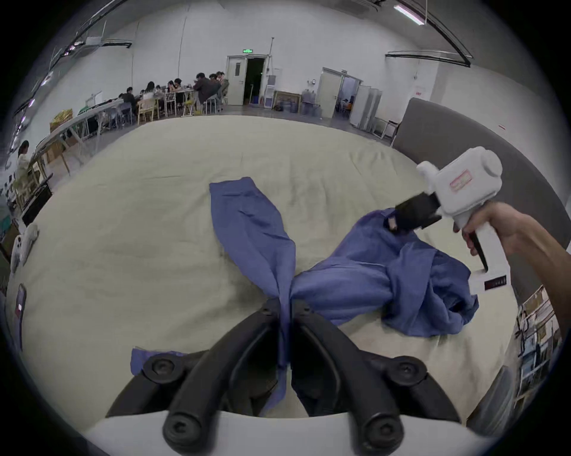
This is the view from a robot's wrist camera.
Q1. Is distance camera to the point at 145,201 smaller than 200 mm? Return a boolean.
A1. False

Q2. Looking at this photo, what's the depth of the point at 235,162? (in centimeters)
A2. 38.9 cm

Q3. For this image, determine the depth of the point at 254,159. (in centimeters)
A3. 41.4 cm

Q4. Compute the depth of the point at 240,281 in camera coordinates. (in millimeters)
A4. 179 mm

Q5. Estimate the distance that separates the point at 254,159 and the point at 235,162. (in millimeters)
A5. 52 mm

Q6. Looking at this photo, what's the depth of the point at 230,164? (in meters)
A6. 0.380 m

